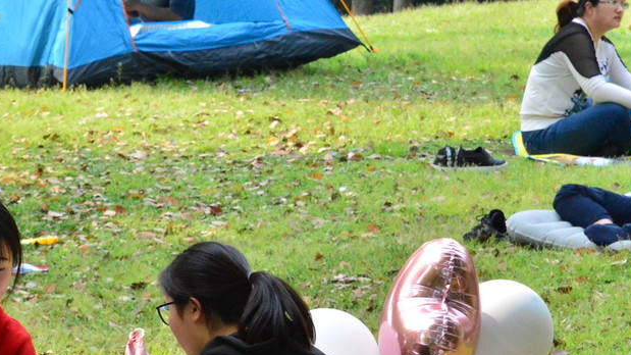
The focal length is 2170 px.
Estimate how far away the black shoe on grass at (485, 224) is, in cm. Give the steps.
Edge pixels: (462, 236), (506, 229)
Actual size: about 28.7 cm
Size in the image = sqrt((506 - 462)^2 + (236 - 229)^2) = 45 px
Depth = focal length * actual size / size in the image = 2170 * 28.7 / 45 = 1384.0 cm
